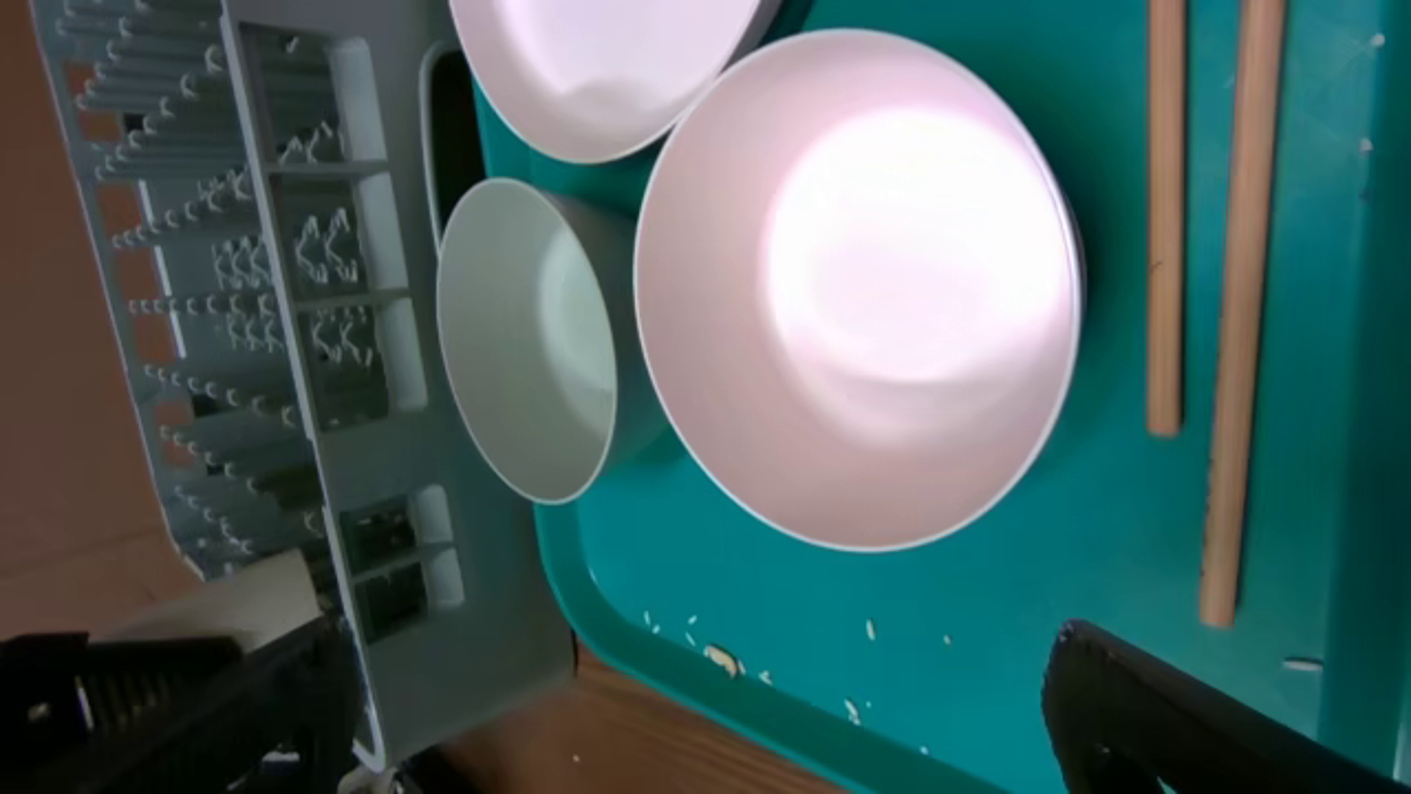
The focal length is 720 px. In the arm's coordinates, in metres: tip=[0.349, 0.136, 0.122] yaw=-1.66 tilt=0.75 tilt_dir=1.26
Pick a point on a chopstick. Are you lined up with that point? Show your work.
Chopstick: pixel (1242, 230)
Where the gripper would land, going straight down: (981, 464)
Gap right in the image ≈ 0.037 m
Gap up in the image ≈ 0.051 m
Image right, in the arm's axes = (cos(yaw), sin(yaw)) = (cos(-1.66), sin(-1.66)) = (-0.089, -0.996)
Image up, in the arm's axes = (-sin(yaw), cos(yaw)) = (0.996, -0.089)
Move = gap right · image right + gap up · image up = 0.037 · (-0.089, -0.996) + 0.051 · (0.996, -0.089) = (0.048, -0.041) m
Goal = tip + move = (0.349, 0.136) + (0.048, -0.041) = (0.397, 0.095) m
Distance to move = √(0.048² + (-0.041)²) = 0.063 m
Lined up (within 0.02 m)? 0.063 ≥ 0.02, so no
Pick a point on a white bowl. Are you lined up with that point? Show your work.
White bowl: pixel (860, 263)
Where the gripper would land, going straight down: (981, 464)
Gap right in the image ≈ -0.050 m
Gap up in the image ≈ 0.039 m
Image right, in the arm's axes = (cos(yaw), sin(yaw)) = (cos(-1.66), sin(-1.66)) = (-0.089, -0.996)
Image up, in the arm's axes = (-sin(yaw), cos(yaw)) = (0.996, -0.089)
Move = gap right · image right + gap up · image up = -0.050 · (-0.089, -0.996) + 0.039 · (0.996, -0.089) = (0.043, 0.046) m
Goal = tip + move = (0.349, 0.136) + (0.043, 0.046) = (0.392, 0.182) m
Distance to move = √(0.043² + 0.046²) = 0.063 m
Lined up (within 0.02 m)? 0.063 ≥ 0.02, so no
